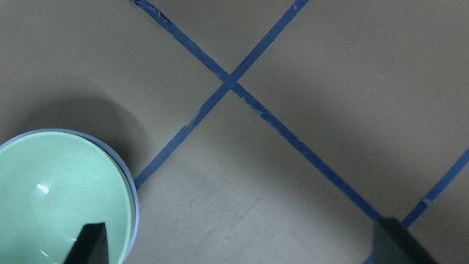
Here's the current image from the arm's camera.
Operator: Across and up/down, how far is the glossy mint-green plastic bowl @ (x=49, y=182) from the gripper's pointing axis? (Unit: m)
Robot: 0.166 left; 0.080 down
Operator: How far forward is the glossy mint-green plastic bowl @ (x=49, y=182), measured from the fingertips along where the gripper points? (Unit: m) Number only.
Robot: 0.266
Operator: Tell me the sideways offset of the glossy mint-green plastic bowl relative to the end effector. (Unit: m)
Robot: 0.166 left
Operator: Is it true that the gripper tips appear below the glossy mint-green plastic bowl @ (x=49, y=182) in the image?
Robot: yes
